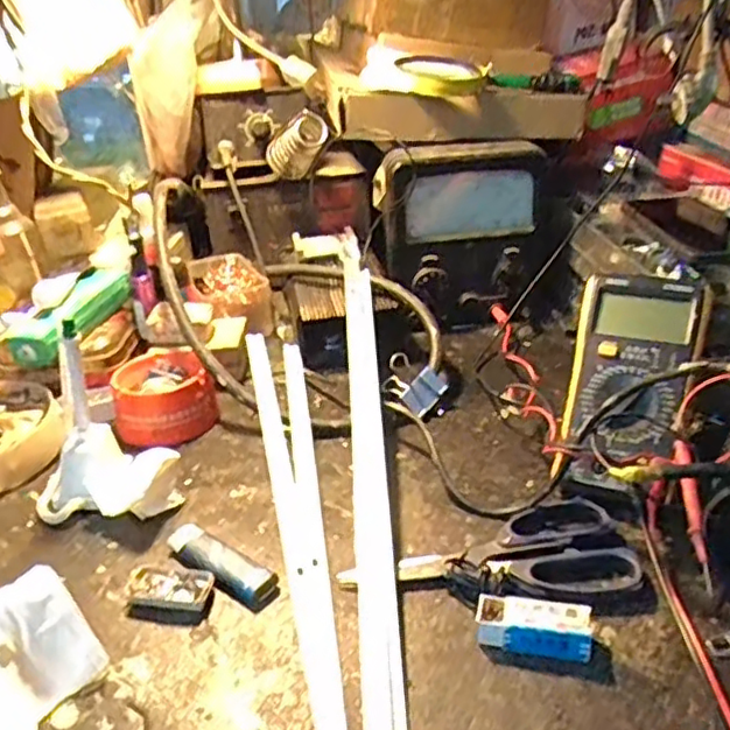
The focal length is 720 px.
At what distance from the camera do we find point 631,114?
2.814 feet

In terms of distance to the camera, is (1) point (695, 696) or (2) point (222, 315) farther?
(2) point (222, 315)

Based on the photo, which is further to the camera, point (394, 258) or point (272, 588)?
point (394, 258)

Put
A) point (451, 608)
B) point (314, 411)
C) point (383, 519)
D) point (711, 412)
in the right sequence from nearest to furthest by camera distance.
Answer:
point (451, 608), point (383, 519), point (711, 412), point (314, 411)

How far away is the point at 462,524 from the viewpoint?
0.493 metres

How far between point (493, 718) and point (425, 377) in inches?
12.09

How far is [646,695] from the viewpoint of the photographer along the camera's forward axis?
1.213 ft

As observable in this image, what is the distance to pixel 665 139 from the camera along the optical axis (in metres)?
0.860

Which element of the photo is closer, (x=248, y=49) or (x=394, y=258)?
(x=394, y=258)

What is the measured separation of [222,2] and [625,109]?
1.637ft

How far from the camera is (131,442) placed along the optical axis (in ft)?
1.989

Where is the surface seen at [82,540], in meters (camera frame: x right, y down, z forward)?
(-0.193, 0.120, 0.494)

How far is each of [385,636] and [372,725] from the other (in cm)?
5.0

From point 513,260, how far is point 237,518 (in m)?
0.401

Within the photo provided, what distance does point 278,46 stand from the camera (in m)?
1.201

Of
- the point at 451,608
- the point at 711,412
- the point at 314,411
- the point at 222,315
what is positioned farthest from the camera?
the point at 222,315

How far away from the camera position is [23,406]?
61.1cm

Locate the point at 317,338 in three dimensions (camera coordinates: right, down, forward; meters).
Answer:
(-0.047, -0.026, 0.716)

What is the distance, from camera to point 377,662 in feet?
1.279

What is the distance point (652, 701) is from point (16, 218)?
681 millimetres

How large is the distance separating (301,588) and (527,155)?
0.478 metres

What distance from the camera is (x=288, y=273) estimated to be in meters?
0.760

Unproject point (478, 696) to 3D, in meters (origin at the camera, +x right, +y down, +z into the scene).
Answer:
(0.059, 0.173, 0.377)
